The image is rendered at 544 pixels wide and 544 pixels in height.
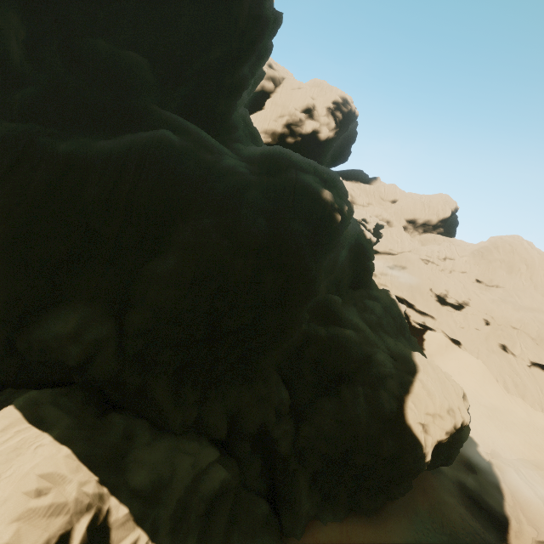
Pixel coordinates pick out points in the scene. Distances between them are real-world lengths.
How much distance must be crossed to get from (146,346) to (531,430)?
161ft

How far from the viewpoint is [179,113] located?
26453mm

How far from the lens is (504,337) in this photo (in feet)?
156

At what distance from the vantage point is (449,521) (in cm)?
2459

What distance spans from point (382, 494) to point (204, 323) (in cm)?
1952

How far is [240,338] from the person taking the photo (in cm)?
1989

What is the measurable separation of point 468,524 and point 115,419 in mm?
31888

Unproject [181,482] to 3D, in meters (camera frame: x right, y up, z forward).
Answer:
(-5.19, -12.06, 15.59)

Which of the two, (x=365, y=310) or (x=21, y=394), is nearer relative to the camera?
(x=21, y=394)

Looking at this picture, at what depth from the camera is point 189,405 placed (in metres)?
19.5

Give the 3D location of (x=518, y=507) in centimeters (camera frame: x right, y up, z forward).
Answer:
(2242, -2141, 2478)

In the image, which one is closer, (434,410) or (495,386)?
(434,410)

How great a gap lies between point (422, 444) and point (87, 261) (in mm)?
28435

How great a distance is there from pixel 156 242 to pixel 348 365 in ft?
66.4

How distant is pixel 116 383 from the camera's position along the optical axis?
58.9 feet

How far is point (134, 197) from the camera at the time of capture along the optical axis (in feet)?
65.6

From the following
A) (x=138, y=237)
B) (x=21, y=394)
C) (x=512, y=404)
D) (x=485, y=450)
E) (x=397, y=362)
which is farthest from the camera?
(x=512, y=404)

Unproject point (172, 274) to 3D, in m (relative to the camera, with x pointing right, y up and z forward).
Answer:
(-6.75, -0.20, 18.53)

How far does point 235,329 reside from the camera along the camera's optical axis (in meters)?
19.0

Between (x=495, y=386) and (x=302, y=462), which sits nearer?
(x=302, y=462)

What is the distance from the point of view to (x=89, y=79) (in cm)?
2023

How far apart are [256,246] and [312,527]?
2123 cm

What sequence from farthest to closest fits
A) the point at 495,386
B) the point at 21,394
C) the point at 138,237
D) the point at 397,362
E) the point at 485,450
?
the point at 495,386 > the point at 485,450 > the point at 397,362 > the point at 138,237 > the point at 21,394
